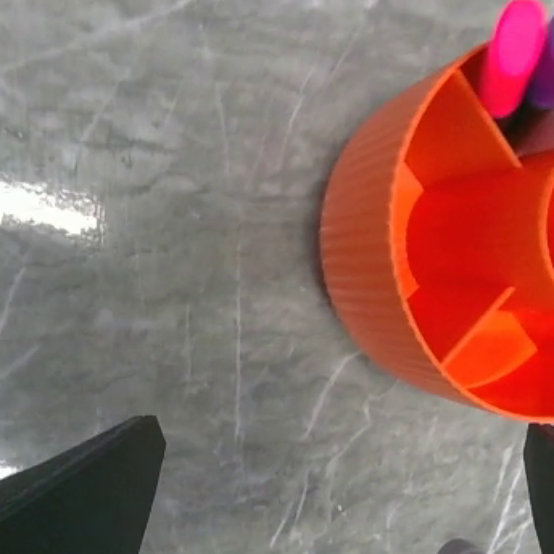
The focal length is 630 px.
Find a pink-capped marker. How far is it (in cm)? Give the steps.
Pixel: (519, 37)
Edges: (486, 47), (534, 66)
Span in the image = √((534 − 486)² + (66 − 47)²) = 52 px
Real span ≈ 1.6 cm
Distance from the camera = focal length × real span / span in the image = 630 × 1.6 / 52 = 19.4 cm
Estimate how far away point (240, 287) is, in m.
0.284
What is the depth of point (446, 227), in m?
0.263
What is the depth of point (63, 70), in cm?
23.8
